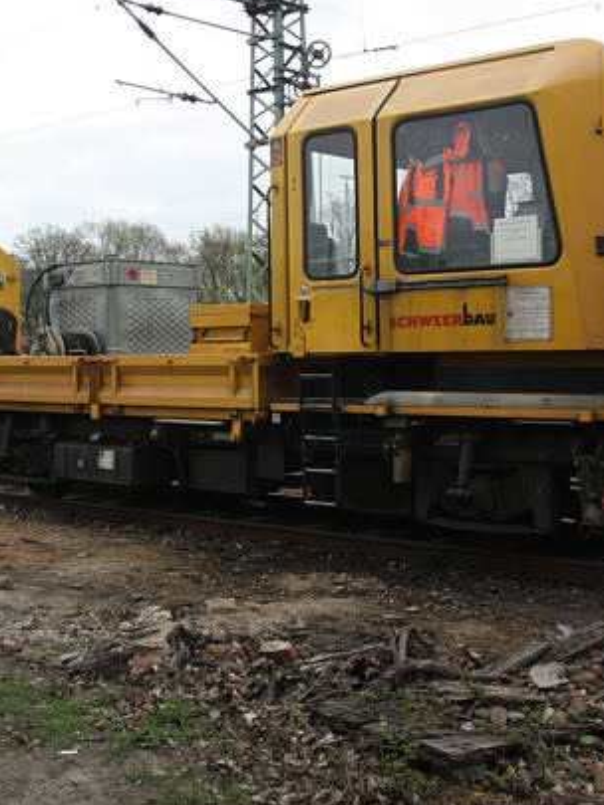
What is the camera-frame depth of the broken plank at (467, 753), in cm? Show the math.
Opposite edges: (416, 756), (519, 745)
Real span across the view ≈ 38.2 cm
Span in pixels = sqrt((519 - 416)^2 + (756 - 745)^2) = 104 px
Focal length ≈ 1060 px
Distance = focal length * real span / span in pixels = 1060 * 38.2 / 104 = 389.3 cm
